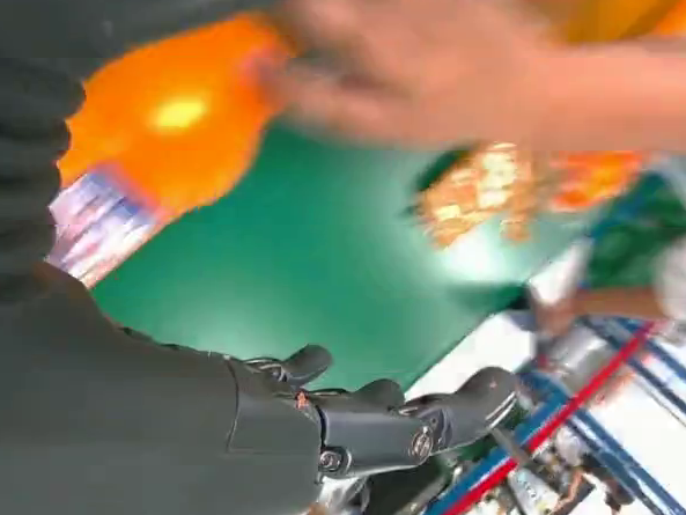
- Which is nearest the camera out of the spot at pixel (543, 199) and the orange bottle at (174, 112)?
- The orange bottle at (174, 112).
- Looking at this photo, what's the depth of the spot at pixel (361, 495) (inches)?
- 42.2 inches.
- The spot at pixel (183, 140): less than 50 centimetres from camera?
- Yes.
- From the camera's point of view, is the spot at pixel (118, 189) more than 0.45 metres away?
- No.
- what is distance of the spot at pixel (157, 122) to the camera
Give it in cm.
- 21.8 centimetres.
